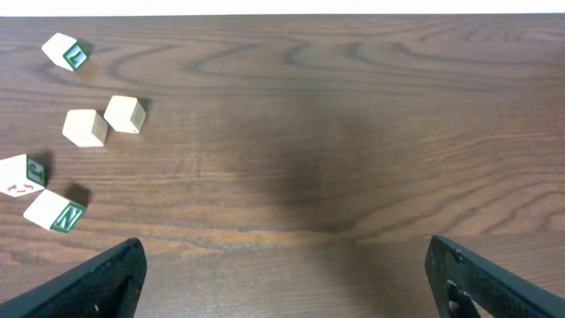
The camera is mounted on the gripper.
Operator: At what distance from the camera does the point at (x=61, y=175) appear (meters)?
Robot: about 0.318 m
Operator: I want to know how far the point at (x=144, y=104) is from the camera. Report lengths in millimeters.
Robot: about 363 mm
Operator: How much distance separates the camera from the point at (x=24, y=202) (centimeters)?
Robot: about 30.4 cm
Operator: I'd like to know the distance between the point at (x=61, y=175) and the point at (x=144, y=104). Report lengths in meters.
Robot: about 0.122 m
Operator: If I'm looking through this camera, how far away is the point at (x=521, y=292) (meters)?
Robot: about 0.061 m
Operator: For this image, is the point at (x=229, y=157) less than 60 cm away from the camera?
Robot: yes
